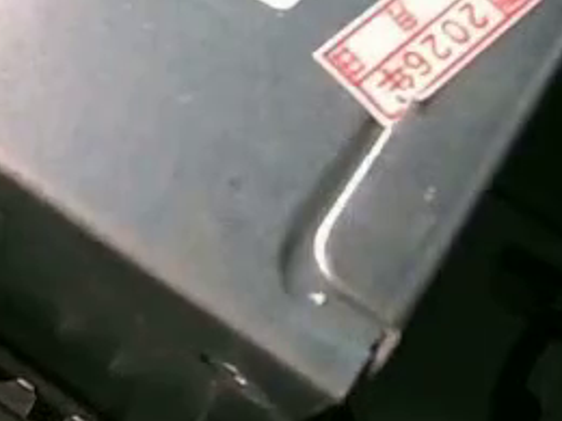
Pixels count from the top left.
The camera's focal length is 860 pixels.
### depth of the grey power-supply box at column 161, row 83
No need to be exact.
Depth: 5 centimeters.

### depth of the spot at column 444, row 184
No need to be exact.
Depth: 5 centimeters.

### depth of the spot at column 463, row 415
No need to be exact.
Depth: 20 centimeters.

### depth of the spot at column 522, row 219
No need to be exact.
Depth: 22 centimeters.

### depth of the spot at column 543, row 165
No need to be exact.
Depth: 20 centimeters.

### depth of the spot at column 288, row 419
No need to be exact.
Depth: 6 centimeters.

